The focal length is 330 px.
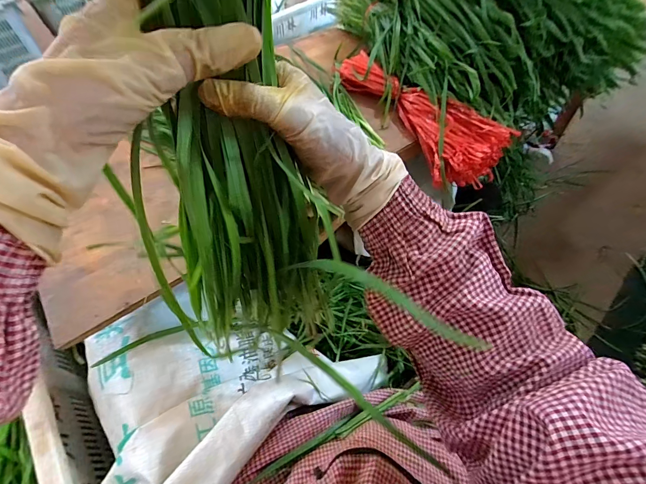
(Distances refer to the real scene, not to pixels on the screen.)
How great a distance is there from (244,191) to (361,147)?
0.085m

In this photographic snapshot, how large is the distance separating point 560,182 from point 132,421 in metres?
1.164

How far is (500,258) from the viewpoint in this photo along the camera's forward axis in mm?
246

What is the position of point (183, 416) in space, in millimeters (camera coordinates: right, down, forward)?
(-162, 202, 380)

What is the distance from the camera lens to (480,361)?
0.749 feet

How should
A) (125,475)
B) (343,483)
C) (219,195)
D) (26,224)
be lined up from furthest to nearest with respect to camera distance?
(125,475) > (343,483) > (219,195) > (26,224)

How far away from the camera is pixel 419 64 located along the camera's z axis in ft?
1.793

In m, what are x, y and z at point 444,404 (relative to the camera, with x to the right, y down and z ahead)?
(0.102, 0.136, 0.275)

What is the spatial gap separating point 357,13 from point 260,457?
0.811 metres

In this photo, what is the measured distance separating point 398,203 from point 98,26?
190 millimetres

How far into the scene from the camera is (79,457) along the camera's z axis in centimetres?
45.7

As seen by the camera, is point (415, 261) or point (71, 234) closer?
point (415, 261)

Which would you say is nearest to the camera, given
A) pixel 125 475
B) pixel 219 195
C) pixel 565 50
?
pixel 219 195

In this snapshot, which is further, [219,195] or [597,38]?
[597,38]

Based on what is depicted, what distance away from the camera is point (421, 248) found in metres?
0.234

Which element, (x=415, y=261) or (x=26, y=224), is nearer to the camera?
(x=26, y=224)

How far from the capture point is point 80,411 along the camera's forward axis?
20.20 inches

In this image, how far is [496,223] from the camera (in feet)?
3.112

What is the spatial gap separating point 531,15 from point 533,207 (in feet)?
1.944

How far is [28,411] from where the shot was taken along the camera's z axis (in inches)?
15.76

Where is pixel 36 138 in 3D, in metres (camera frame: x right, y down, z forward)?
(-0.112, -0.041, 0.128)

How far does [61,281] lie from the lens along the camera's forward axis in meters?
0.416

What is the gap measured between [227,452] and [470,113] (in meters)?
0.557
